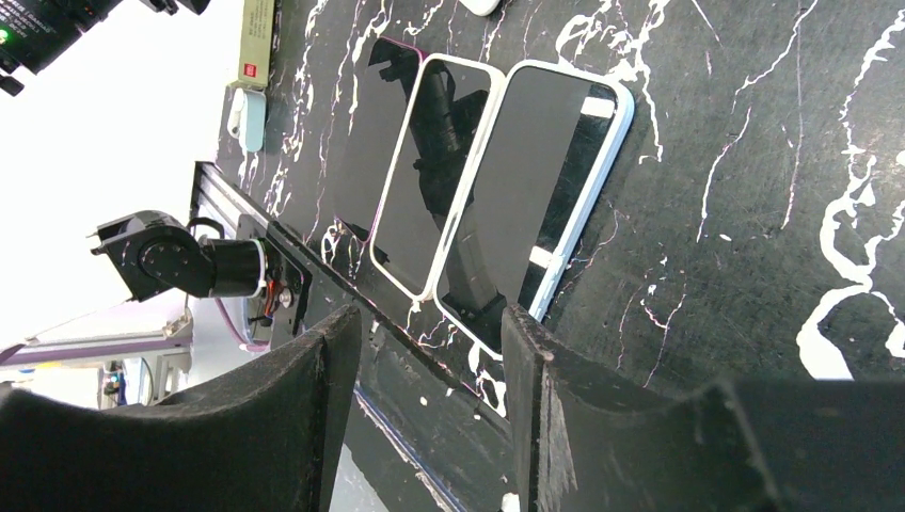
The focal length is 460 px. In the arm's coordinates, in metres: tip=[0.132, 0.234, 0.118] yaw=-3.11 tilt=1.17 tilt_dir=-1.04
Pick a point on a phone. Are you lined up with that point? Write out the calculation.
Phone: at (564, 112)
Going straight down, the gripper lands at: (602, 306)
Offset right in the image ≈ -0.010 m
Offset up in the image ≈ 0.094 m
Image right, in the arm's axes = (cos(yaw), sin(yaw)) = (cos(-3.11), sin(-3.11)) = (-1.000, -0.032)
Image up, in the arm's axes = (-sin(yaw), cos(yaw)) = (0.032, -1.000)
Move = offset right × image right + offset up × image up = -0.010 × (-1.000, -0.032) + 0.094 × (0.032, -1.000) = (0.013, -0.094) m
New position = tip + move = (0.132, 0.234) + (0.013, -0.094) = (0.145, 0.140) m
Distance to move = √(0.013² + (-0.094)²) = 0.095 m
Lined up (within 0.02 m)? 0.095 ≥ 0.02, so no
